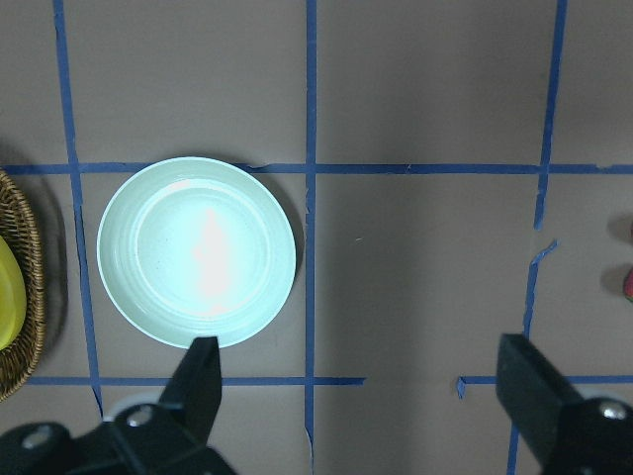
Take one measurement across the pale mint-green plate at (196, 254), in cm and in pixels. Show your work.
Physical size ≈ 19.5 cm
Opposite edges: (97, 252), (295, 252)
Size in the image = 295 − 97 = 198 px
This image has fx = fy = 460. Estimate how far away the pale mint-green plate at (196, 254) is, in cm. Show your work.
Depth = focal length × physical size / size in the image = 460 × 19.5 / 198 = 45.3 cm
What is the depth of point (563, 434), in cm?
10.5
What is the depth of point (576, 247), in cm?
48.6
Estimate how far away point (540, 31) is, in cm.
44.0
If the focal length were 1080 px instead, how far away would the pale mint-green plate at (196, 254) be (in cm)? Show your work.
Depth = focal length × physical size / size in the image = 1080 × 19.5 / 198 = 106.4 cm
